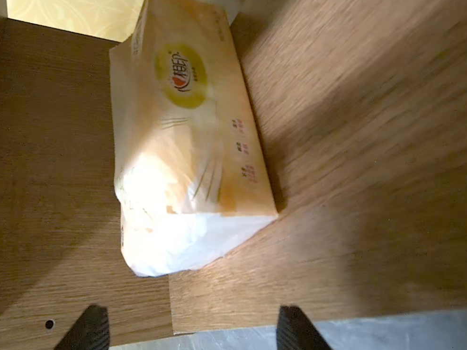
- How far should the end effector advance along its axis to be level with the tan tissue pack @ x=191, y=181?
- Roughly 4.5 cm.
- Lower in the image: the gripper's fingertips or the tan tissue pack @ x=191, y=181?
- The gripper's fingertips.
